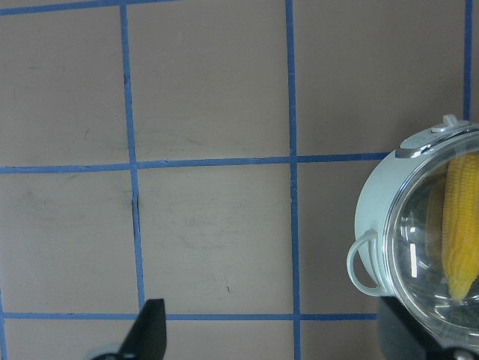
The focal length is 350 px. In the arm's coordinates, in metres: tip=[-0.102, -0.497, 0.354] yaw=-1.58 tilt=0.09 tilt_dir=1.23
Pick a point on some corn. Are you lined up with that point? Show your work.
Corn: pixel (461, 195)
Going straight down, the gripper lands at: (271, 202)
Gap right in the picture ≈ 0.223 m
Gap up in the picture ≈ 0.019 m
Picture right, in the arm's axes = (cos(yaw), sin(yaw)) = (cos(-1.58), sin(-1.58)) = (-0.009, -1.000)
Picture up, in the arm's axes = (-sin(yaw), cos(yaw)) = (1.000, -0.009)
Move = gap right × picture right + gap up × picture up = 0.223 × (-0.009, -1.000) + 0.019 × (1.000, -0.009) = (0.017, -0.223) m
Goal = tip + move = (-0.102, -0.497) + (0.017, -0.223) = (-0.085, -0.720) m
Length of the move = √(0.017² + (-0.223)²) = 0.224 m
Lined up (within 0.02 m)? 0.224 ≥ 0.02, so no
